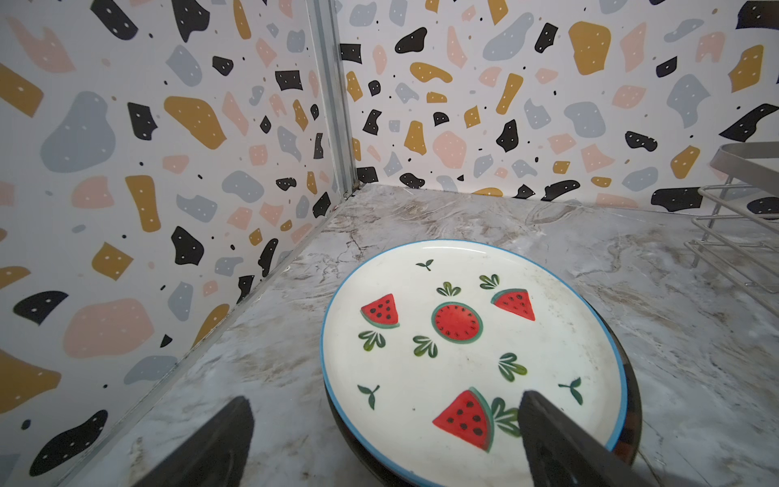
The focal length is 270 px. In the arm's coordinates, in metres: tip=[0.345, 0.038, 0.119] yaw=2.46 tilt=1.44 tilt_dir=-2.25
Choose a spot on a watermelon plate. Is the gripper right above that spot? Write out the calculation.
Watermelon plate: pixel (455, 337)
Where the gripper would land: below the image
Error right in the image: about 0.052 m
Error up in the image: about 0.092 m
Image right, in the arm's axes = (cos(yaw), sin(yaw)) = (cos(2.46), sin(2.46)) = (-0.777, 0.630)
Image up, in the arm's axes = (-sin(yaw), cos(yaw)) = (-0.630, -0.777)
Move = error right * image right + error up * image up = 0.052 * (-0.777, 0.630) + 0.092 * (-0.630, -0.777) = (-0.098, -0.039) m
New position = tip + move = (0.345, 0.038) + (-0.098, -0.039) = (0.247, -0.001) m
Length of the move = sqrt((-0.098)^2 + (-0.039)^2) = 0.105 m
Lined up (within 0.02 m)? 0.105 >= 0.02, so no
